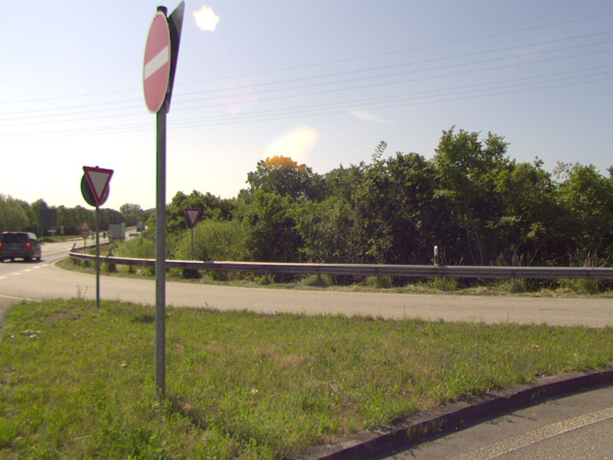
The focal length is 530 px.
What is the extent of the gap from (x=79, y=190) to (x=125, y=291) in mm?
5787

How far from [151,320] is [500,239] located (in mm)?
17261

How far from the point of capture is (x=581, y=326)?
827 cm

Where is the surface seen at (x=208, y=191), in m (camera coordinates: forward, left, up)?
(56.69, 10.29, 3.87)

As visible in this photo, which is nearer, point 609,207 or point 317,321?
point 317,321

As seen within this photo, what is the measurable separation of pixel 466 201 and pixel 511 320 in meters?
12.1

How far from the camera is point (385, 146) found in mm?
22064

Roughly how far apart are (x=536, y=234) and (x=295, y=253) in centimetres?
1177

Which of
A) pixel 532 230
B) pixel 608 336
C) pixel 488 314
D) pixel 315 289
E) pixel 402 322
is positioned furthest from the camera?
pixel 532 230

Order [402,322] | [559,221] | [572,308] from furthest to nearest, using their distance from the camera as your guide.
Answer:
1. [559,221]
2. [572,308]
3. [402,322]

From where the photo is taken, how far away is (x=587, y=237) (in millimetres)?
22315

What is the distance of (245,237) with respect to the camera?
29321 mm

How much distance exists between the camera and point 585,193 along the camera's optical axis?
21.2 m

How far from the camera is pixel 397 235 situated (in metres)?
24.7

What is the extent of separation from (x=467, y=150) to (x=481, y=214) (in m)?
4.14

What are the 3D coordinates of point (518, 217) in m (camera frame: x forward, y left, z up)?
(21.62, -8.70, 0.50)

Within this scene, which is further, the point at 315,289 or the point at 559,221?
the point at 559,221

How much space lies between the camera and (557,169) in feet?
81.8

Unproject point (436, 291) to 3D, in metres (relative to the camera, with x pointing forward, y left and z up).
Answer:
(15.16, -3.72, -1.69)

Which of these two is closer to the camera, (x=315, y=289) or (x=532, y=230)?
(x=315, y=289)

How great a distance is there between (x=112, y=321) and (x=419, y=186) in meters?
16.1

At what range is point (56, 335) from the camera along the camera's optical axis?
7804 millimetres

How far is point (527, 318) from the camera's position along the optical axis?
33.4ft
